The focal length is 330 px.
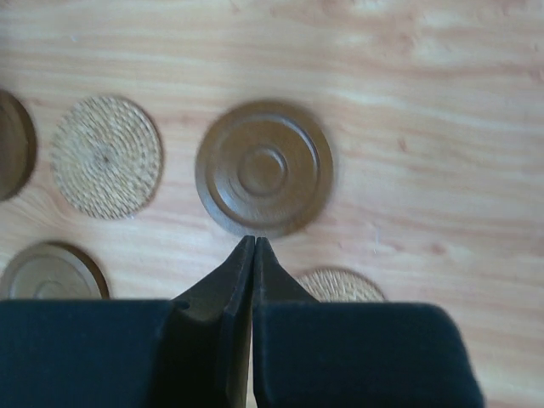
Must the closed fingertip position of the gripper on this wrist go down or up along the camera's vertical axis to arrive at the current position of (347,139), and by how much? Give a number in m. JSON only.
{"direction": "up", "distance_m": 0.068}

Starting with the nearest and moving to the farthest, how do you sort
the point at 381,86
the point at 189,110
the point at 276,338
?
the point at 276,338
the point at 381,86
the point at 189,110

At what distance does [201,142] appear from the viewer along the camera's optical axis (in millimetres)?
266

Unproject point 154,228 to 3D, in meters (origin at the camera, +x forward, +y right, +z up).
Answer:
(0.289, -0.101, -0.023)

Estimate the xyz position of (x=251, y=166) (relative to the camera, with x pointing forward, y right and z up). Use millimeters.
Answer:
(263, -15, 28)

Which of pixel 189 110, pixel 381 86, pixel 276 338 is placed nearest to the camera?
pixel 276 338

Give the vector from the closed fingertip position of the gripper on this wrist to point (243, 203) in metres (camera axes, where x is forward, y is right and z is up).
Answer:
(0.116, -0.014, 0.018)

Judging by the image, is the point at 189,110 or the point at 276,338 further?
the point at 189,110

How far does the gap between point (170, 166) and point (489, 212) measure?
25.4 centimetres

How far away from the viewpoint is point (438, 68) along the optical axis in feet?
0.793

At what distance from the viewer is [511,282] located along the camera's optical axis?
0.803 ft

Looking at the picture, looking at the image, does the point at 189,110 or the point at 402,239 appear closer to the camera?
the point at 402,239

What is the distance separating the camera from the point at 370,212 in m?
0.258

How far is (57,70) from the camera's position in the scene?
0.960 ft

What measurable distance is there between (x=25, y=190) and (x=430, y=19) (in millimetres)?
375

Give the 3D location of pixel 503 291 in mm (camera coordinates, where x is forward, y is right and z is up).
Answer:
(246, 176, -67)

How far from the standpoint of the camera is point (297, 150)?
0.255m

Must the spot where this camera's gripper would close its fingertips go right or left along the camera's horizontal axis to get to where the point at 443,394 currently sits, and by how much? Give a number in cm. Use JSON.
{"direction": "right", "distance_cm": 2.1}

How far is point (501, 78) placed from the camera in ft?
0.772

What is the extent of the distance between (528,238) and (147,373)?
29.2 centimetres

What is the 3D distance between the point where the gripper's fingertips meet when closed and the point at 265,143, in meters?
0.128

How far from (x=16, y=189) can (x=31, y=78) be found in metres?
0.103

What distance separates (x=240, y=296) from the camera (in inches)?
3.21

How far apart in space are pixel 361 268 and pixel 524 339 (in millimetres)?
130

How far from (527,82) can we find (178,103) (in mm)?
264

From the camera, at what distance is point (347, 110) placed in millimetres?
255

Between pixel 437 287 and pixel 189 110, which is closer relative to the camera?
pixel 437 287
